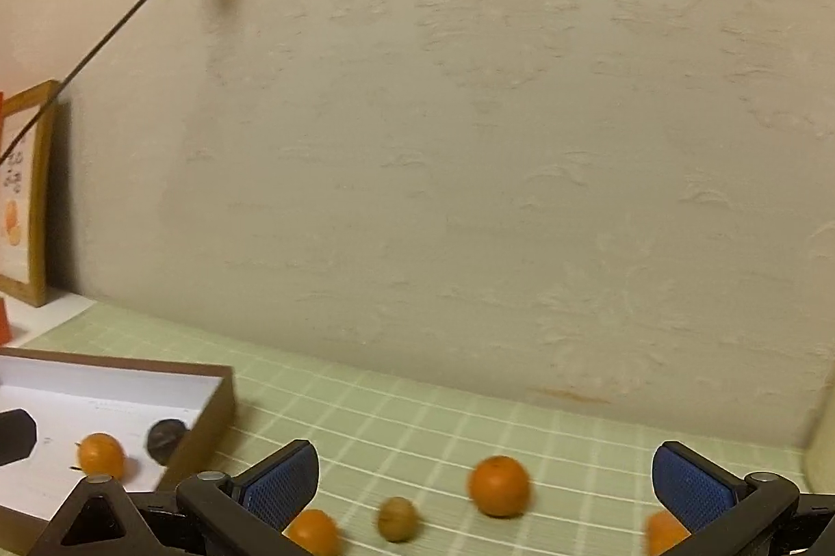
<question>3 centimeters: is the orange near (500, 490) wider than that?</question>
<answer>Yes.</answer>
